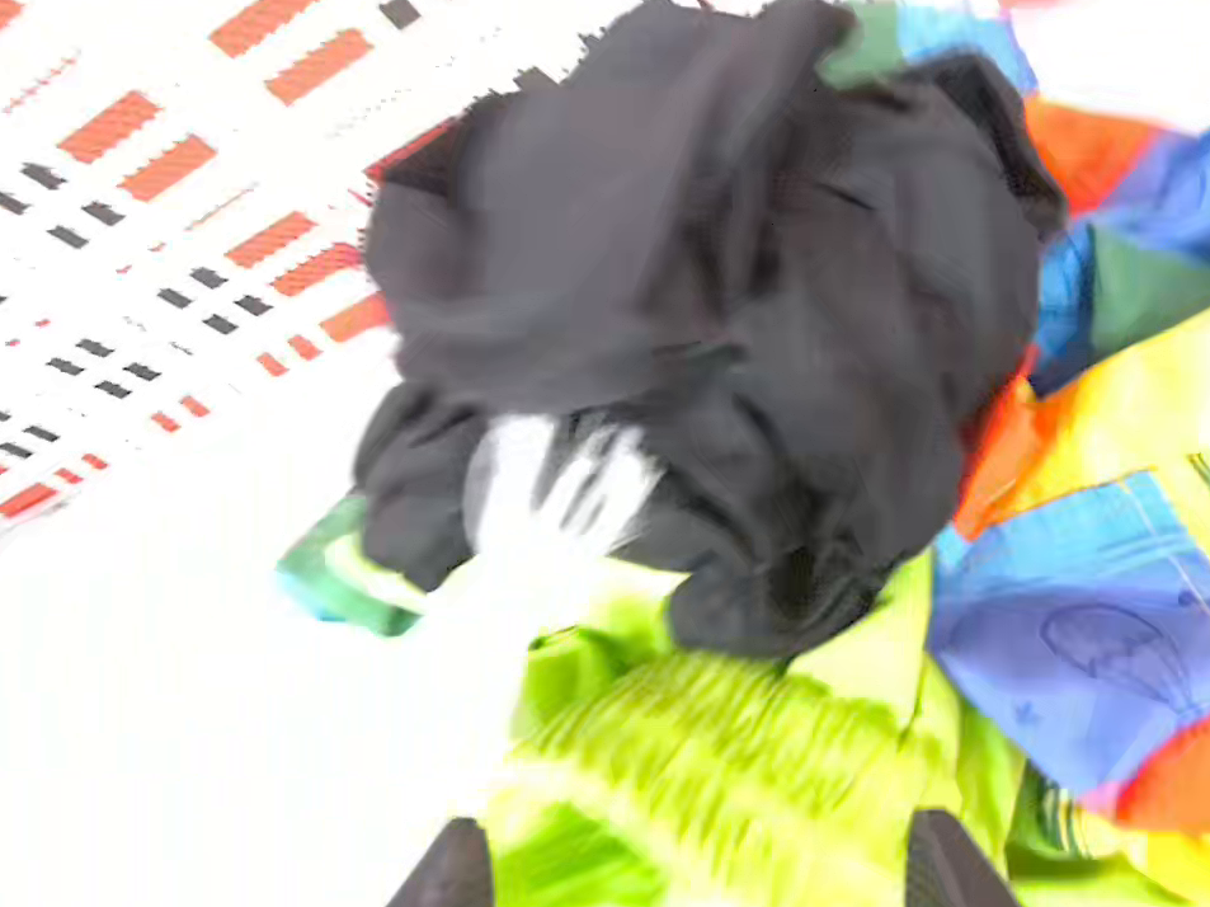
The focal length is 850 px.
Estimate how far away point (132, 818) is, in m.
0.45
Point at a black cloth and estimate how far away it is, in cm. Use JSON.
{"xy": [704, 247], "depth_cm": 15.7}
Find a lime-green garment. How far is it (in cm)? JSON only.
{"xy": [711, 797], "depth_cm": 16.4}
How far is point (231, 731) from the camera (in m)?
0.45
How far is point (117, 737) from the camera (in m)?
0.49
